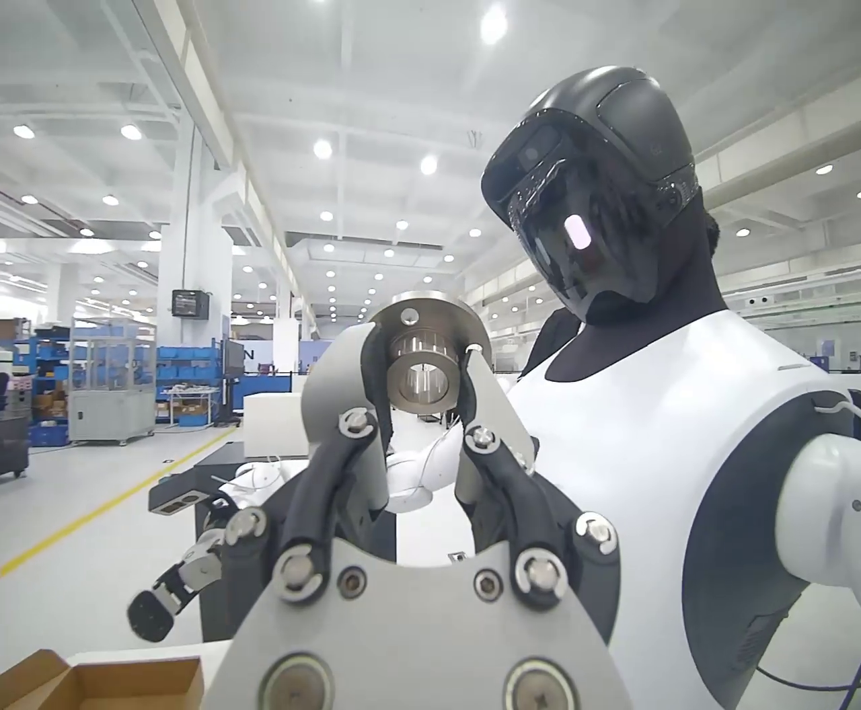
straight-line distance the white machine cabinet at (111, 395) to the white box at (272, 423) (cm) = 536.6
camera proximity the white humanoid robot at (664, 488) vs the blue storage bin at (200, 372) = white humanoid robot
